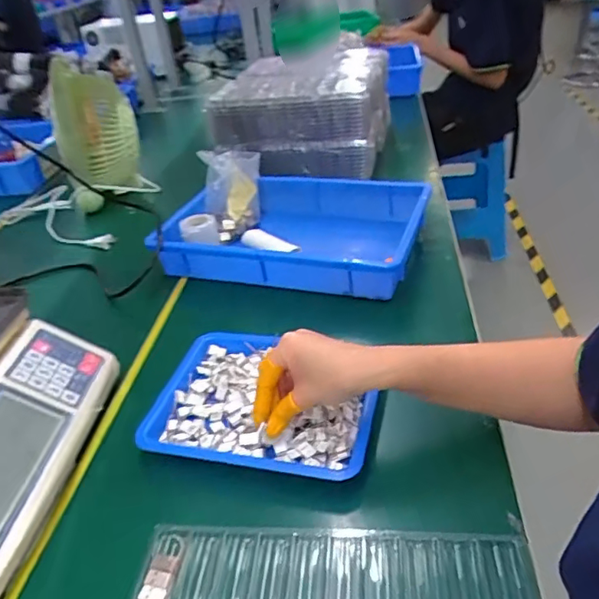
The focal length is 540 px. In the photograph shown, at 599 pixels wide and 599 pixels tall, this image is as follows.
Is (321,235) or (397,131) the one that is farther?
(397,131)

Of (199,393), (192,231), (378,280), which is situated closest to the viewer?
(199,393)

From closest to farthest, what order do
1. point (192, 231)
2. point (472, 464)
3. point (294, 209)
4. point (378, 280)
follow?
point (472, 464), point (378, 280), point (192, 231), point (294, 209)

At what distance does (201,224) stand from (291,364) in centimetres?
39.1

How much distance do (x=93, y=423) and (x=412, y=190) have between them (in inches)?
22.10

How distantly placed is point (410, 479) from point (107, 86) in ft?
2.950

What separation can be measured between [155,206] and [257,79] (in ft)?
1.067

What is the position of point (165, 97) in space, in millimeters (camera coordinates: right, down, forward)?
(-440, -661, 1766)

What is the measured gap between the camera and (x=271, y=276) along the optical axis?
2.376 ft

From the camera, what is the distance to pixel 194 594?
406 millimetres

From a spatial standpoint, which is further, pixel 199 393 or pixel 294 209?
pixel 294 209

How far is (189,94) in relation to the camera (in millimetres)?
1750

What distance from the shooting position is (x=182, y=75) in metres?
1.964

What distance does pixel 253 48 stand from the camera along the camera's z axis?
1715 mm

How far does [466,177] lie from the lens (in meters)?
2.126

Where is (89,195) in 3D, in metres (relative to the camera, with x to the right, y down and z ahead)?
(-0.389, -0.192, 0.998)

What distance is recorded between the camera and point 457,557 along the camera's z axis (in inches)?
15.86

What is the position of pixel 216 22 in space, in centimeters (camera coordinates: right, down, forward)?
(-31.9, -106.3, 207.1)

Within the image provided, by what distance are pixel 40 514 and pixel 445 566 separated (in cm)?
33.2

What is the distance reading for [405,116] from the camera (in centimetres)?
138.3

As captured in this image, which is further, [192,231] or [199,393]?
[192,231]

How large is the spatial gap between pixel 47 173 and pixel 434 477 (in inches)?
39.80

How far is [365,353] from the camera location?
45.6 centimetres
